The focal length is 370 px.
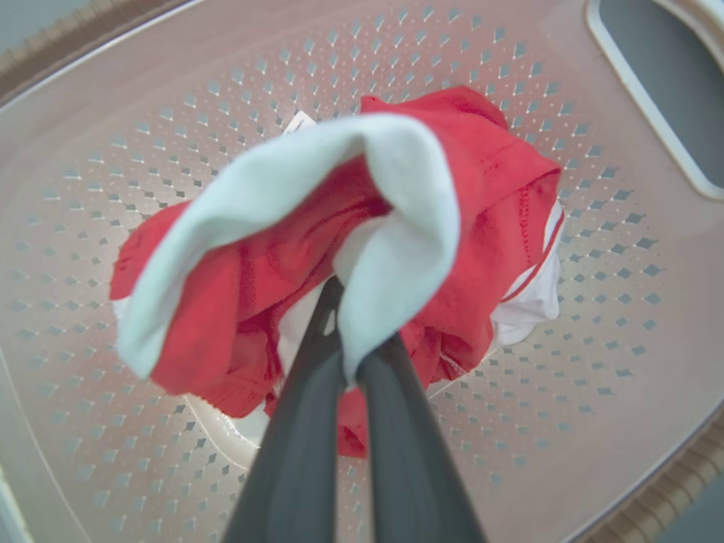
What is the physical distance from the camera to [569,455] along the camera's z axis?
0.479 feet

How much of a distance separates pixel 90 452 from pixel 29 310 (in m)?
0.066

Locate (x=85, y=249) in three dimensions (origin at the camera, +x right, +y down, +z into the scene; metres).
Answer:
(-0.139, -0.011, 0.181)

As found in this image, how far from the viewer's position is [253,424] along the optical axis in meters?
0.237

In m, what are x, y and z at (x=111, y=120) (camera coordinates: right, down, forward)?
(-0.105, -0.063, 0.148)

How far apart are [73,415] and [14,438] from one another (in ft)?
0.090

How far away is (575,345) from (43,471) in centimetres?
24.6

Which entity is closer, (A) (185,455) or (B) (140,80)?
(B) (140,80)

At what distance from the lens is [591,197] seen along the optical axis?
0.193 meters

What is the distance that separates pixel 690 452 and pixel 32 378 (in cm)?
24.3

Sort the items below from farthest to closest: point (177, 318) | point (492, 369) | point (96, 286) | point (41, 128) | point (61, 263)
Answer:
point (492, 369) > point (96, 286) > point (61, 263) > point (41, 128) > point (177, 318)

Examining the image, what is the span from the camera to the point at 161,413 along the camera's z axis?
7.98 inches

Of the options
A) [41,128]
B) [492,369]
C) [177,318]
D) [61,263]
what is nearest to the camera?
[177,318]

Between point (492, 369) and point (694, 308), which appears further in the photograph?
point (492, 369)

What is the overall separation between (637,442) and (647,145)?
0.400 feet

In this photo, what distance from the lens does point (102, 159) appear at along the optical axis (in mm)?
161

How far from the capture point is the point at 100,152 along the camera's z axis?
15.7 cm

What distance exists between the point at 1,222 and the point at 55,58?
6.9 centimetres

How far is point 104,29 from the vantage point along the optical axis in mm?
119

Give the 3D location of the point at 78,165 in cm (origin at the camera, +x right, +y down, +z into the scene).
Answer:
(-12.3, -4.6, 15.4)

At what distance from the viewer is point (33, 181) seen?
0.470 feet

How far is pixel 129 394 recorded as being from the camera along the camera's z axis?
0.189 metres

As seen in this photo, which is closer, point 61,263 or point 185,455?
point 61,263
